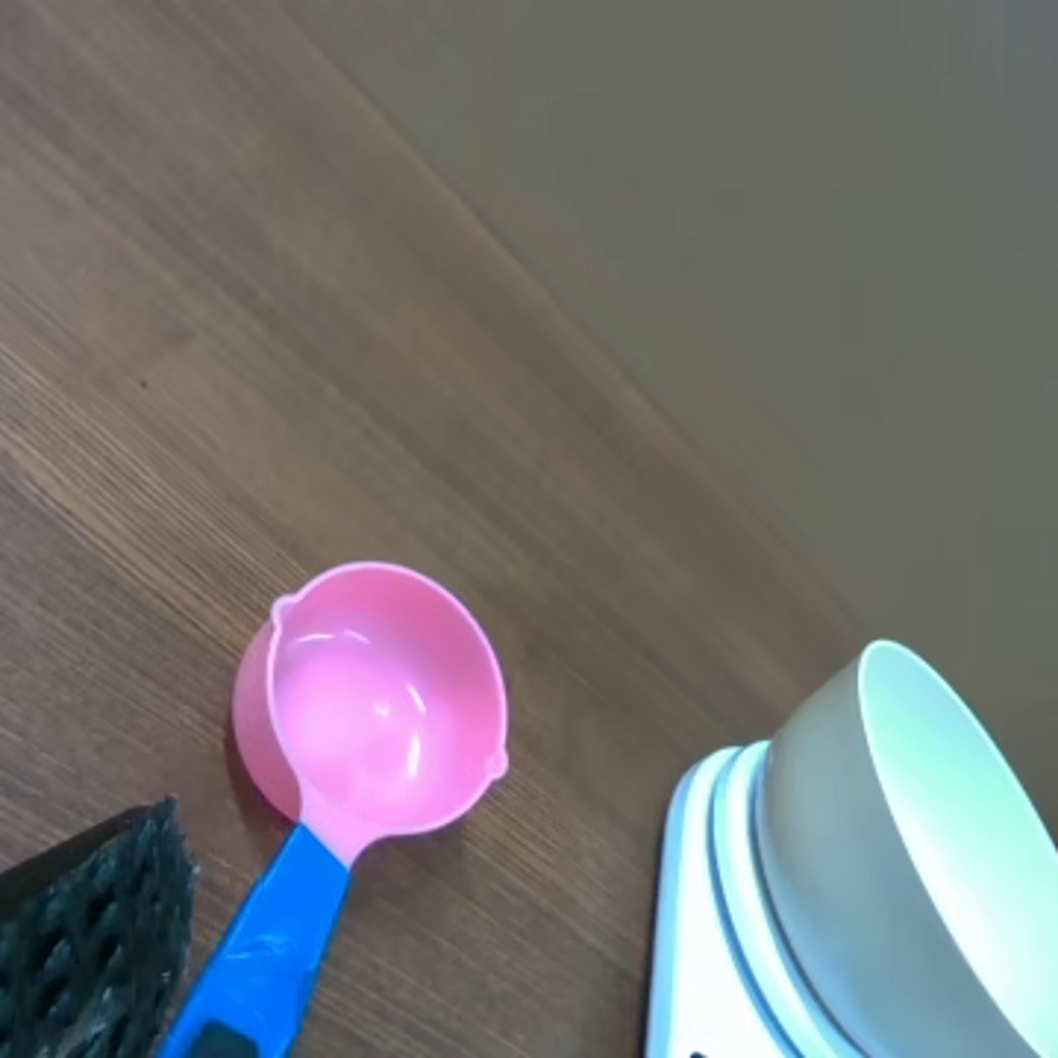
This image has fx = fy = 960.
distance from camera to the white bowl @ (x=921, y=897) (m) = 0.281
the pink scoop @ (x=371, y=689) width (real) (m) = 0.074
